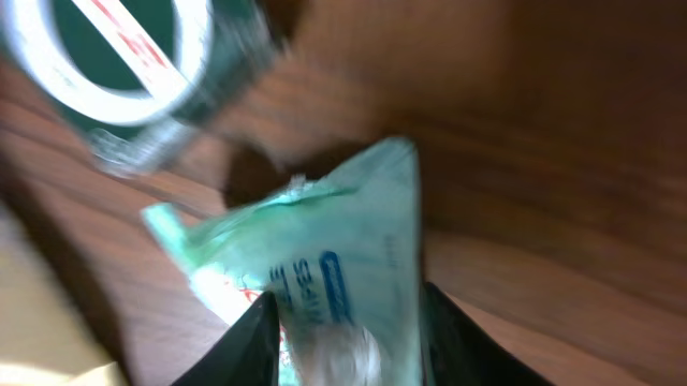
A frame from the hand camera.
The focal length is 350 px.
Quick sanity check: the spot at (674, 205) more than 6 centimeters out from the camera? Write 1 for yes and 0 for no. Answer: 1
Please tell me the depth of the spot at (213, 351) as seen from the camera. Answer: 6.2 centimeters
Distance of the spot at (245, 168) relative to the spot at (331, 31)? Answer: 5.3 centimeters
